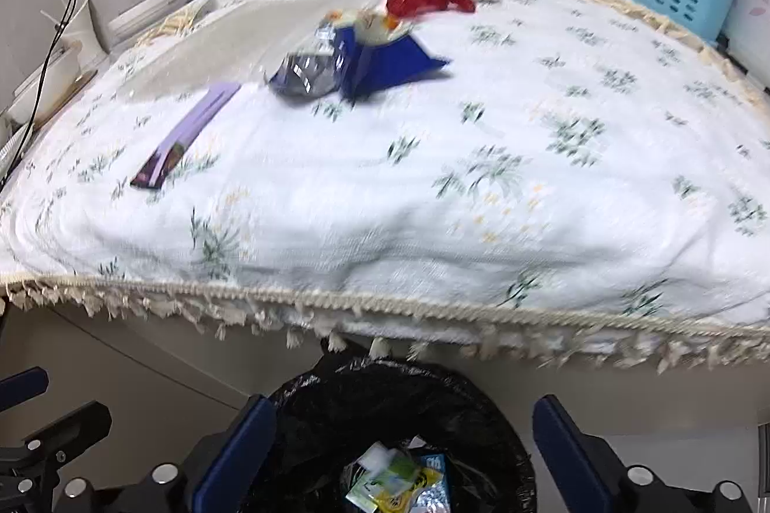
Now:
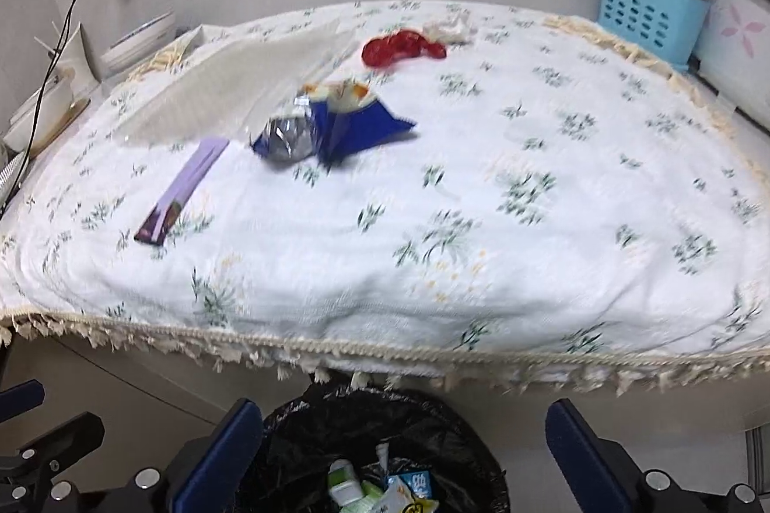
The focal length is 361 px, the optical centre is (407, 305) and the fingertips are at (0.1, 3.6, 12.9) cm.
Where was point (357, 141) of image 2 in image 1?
[385, 76]
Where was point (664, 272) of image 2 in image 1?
[723, 229]
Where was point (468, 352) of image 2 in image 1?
[513, 310]
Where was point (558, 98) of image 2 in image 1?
[595, 55]
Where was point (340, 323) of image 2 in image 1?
[365, 271]
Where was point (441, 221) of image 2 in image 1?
[485, 156]
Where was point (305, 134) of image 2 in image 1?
[326, 72]
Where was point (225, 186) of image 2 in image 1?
[235, 125]
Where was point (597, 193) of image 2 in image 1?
[648, 144]
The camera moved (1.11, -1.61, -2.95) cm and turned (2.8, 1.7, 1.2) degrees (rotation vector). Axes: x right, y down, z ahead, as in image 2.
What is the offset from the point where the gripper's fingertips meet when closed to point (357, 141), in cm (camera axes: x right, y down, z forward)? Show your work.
Same point in image 1: (385, 76)
Lens distortion: too large to triangulate
Estimated depth: about 20.1 cm
Right of the camera: about -3.1 cm
Down from the camera: about -10.0 cm
Offset = (right, down, depth) - fingertips = (-3.1, -10.0, 20.1) - (0.1, 3.6, 12.9) = (-3.2, -13.6, 7.2) cm
Is that point where the fingertips would close? no
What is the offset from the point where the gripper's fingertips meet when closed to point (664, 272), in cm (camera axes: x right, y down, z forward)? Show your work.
Same point in image 1: (723, 229)
Lens distortion: too large to triangulate
Estimated depth: about 15.6 cm
Right of the camera: about 13.7 cm
Down from the camera: about -1.8 cm
Offset = (right, down, depth) - fingertips = (13.7, -1.8, 15.6) - (0.1, 3.6, 12.9) = (13.6, -5.4, 2.7) cm
Is that point where the fingertips would close? no
